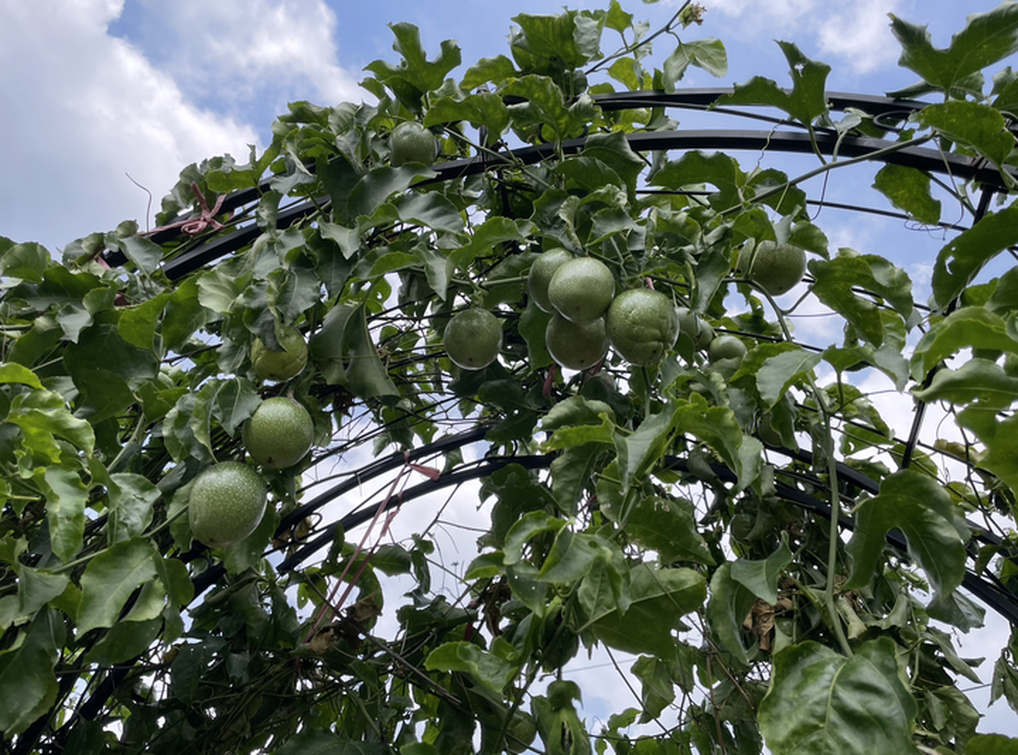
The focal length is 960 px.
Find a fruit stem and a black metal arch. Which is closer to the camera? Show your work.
Fruit stem: pixel (832, 487), depth ≈ 76.0 cm
Black metal arch: pixel (642, 144), depth ≈ 98.4 cm
Depths: 76.0 < 98.4
Closer: fruit stem
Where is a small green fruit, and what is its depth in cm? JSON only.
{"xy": [226, 504], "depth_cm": 80.6}
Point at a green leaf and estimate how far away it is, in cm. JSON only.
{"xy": [916, 526], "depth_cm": 72.5}
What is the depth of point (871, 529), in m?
0.742
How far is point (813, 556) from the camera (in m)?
1.124
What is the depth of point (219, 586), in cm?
124.6
